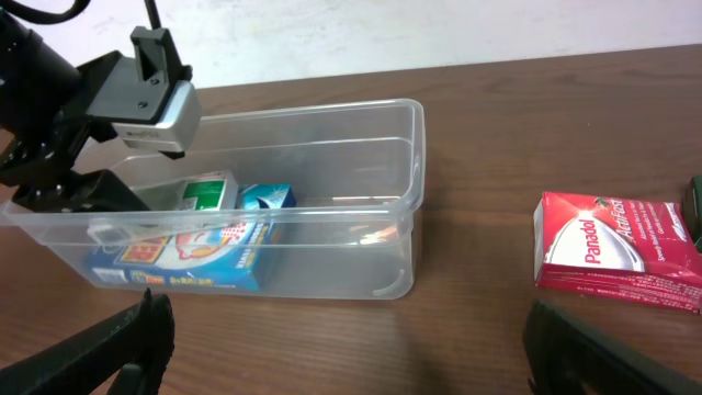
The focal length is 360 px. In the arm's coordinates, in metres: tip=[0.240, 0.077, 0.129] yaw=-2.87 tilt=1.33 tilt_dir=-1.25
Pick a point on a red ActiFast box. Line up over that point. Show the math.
Red ActiFast box: pixel (618, 252)
Spot straight below the gripper: below the picture
Error right in the picture: about 0.145 m
Error up in the picture: about 0.096 m
Picture right, in the arm's axes = (cos(yaw), sin(yaw)) = (cos(-2.87), sin(-2.87)) = (-0.963, -0.268)
Picture up, in the arm's axes = (-sin(yaw), cos(yaw)) = (0.268, -0.963)
Move = error right * picture right + error up * picture up = 0.145 * (-0.963, -0.268) + 0.096 * (0.268, -0.963) = (-0.114, -0.131) m
Target = tip + move = (0.240, 0.077) + (-0.114, -0.131) = (0.126, -0.054) m
Length of the move = sqrt((-0.114)^2 + (-0.131)^2) = 0.174 m
Lined up before moving (within 0.02 m)? 0.174 >= 0.02, so no
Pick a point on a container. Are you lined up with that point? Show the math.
Container: pixel (340, 149)
Spot straight below the gripper: below the picture
Error right in the picture: about -0.024 m
Error up in the picture: about 0.219 m
Picture right, in the arm's axes = (cos(yaw), sin(yaw)) = (cos(-2.87), sin(-2.87)) = (-0.963, -0.268)
Picture up, in the arm's axes = (-sin(yaw), cos(yaw)) = (0.268, -0.963)
Move = error right * picture right + error up * picture up = -0.024 * (-0.963, -0.268) + 0.219 * (0.268, -0.963) = (0.082, -0.204) m
Target = tip + move = (0.240, 0.077) + (0.082, -0.204) = (0.322, -0.127) m
Length of the move = sqrt(0.082^2 + (-0.204)^2) = 0.220 m
Lined up (within 0.02 m)? 0.220 >= 0.02, so no
